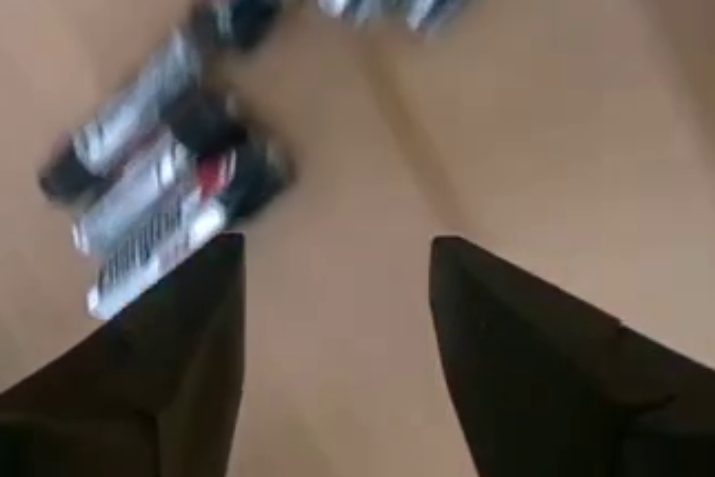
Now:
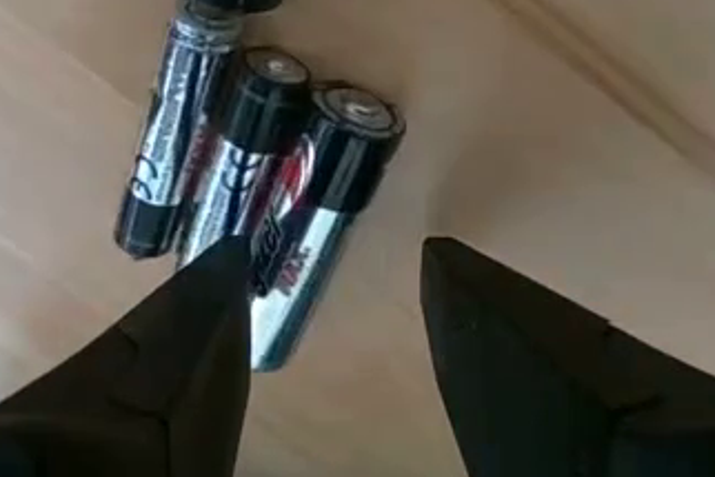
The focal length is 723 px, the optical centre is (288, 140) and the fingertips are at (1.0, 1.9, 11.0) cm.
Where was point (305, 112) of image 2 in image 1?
[239, 139]
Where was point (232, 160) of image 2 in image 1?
[171, 150]
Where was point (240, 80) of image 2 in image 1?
[201, 96]
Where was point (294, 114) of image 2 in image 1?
[229, 136]
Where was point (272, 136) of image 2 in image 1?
[207, 144]
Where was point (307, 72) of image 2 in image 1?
[249, 111]
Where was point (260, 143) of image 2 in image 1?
[195, 144]
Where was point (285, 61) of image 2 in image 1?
[237, 99]
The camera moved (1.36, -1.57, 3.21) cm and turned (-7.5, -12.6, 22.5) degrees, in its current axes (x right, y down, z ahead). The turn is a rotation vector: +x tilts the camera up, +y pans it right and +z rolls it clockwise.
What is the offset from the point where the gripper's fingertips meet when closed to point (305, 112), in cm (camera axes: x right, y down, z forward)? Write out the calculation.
In image 1: (239, 139)
Lens distortion: small
Corrected for the turn = (239, 139) rotated by (7.5, 12.6, -22.5) degrees = (380, 33)
Parallax in y = 33 − 112 = -79 px
Pixels from centre = 33 − 140 = -107 px
Depth = (focal length × move down − pixels from centre × move ahead) / parallax = (723 × (-1.57) − (-107) × 3.21) / (-79) = (-1135.11 − (-343.47)) / (-79) = -791.64 / (-79) = 10.0 cm
Right of the camera = (x − centre x) × depth / focal length = (305 − 288) × 10.0 / 723 = 0.2 cm
Down from the camera = (y − centre y) × depth / focal length = (112 − 140) × 10.0 / 723 = -0.4 cm
From the fingertips = (right, down, depth) − fingertips = (0.2, -0.4, 10.0) − (1.0, 1.9, 11.0) = (-0.8, -2.3, -1.0) cm
Would the fingertips close on that exact spot? no
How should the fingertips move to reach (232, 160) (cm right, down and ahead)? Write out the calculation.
In image 1: (171, 150)
Lens distortion: small
Corrected for the turn = (171, 150) rotated by (7.5, 12.6, -22.5) degrees = (321, 70)
Parallax in y = 70 − 160 = -90 px
Pixels from centre = 70 − 140 = -70 px
Depth = (focal length × move down − pixels from centre × move ahead) / parallax = (723 × (-1.57) − (-70) × 3.21) / (-90) = (-1135.11 − (-224.7)) / (-90) = -910.41 / (-90) = 10.1 cm
Right of the camera = (x − centre x) × depth / focal length = (232 − 288) × 10.1 / 723 = -0.8 cm
Down from the camera = (y − centre y) × depth / focal length = (160 − 140) × 10.1 / 723 = 0.3 cm
From the fingertips = (right, down, depth) − fingertips = (-0.8, 0.3, 10.1) − (1.0, 1.9, 11.0) = (-1.8, -1.6, -0.9) cm
Would the fingertips close on that exact spot? maybe
